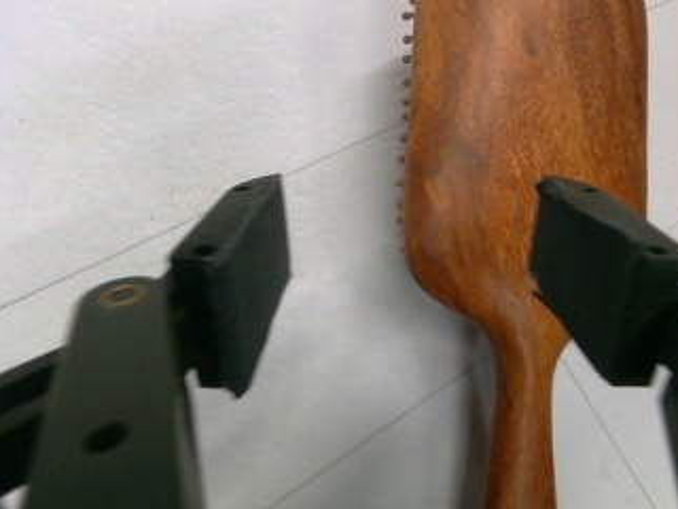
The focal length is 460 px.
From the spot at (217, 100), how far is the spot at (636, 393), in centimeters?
about 19.3 cm
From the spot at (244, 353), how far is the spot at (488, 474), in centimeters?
about 9.1 cm
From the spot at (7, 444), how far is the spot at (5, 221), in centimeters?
about 11.2 cm
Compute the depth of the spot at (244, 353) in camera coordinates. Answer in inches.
about 3.5 in
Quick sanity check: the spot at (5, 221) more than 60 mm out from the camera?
yep
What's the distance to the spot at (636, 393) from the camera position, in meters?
about 0.165 m
